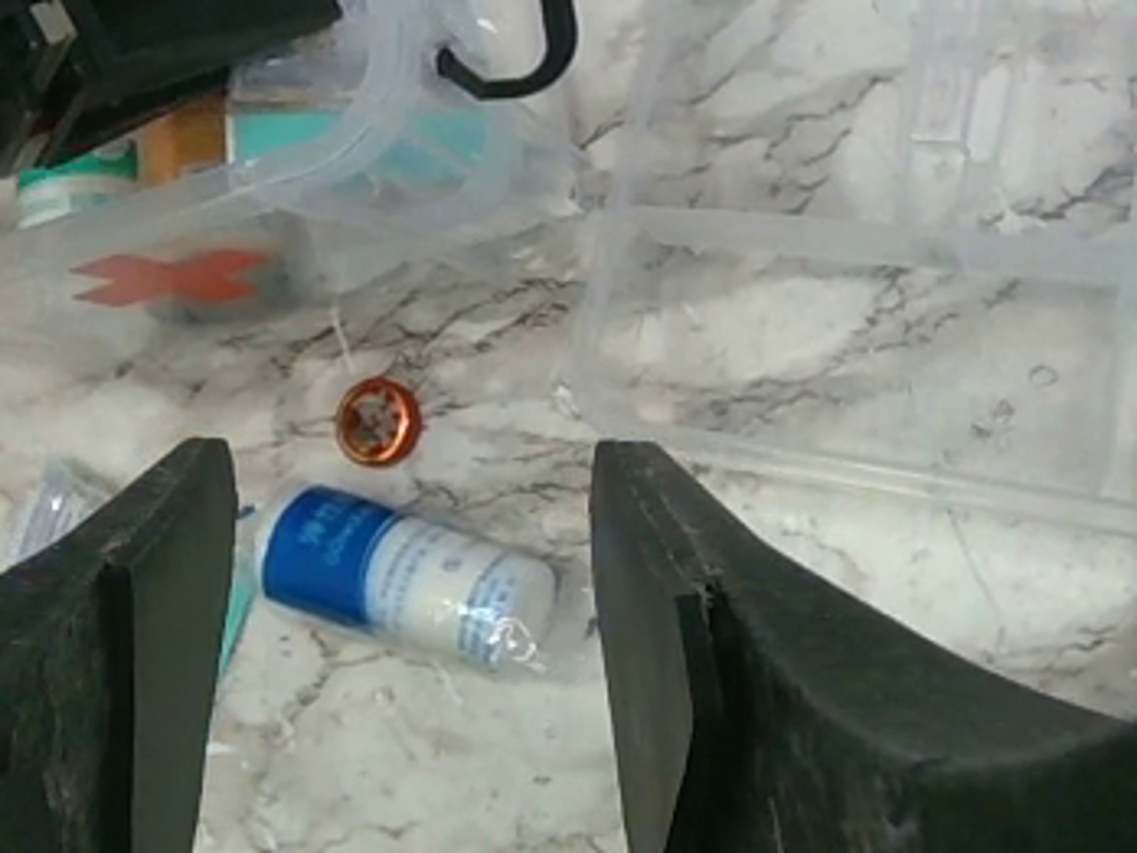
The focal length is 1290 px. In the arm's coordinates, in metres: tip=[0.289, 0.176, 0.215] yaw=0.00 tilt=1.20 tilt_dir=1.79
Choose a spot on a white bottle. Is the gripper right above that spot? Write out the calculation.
White bottle: pixel (344, 560)
Spot straight below the gripper: (815, 559)
Error right in the image: about -0.117 m
Error up in the image: about 0.003 m
Image right, in the arm's axes = (cos(yaw), sin(yaw)) = (cos(0.00), sin(0.00)) = (1.000, 0.000)
Image up, in the arm's axes = (-sin(yaw), cos(yaw)) = (0.000, 1.000)
Move = error right * image right + error up * image up = -0.117 * (1.000, 0.000) + 0.003 * (0.000, 1.000) = (-0.117, 0.003) m
Target = tip + move = (0.289, 0.176) + (-0.117, 0.003) = (0.172, 0.179) m
Distance to move = sqrt((-0.117)^2 + 0.003^2) = 0.117 m
Lined up (within 0.02 m)? 0.117 >= 0.02, so no
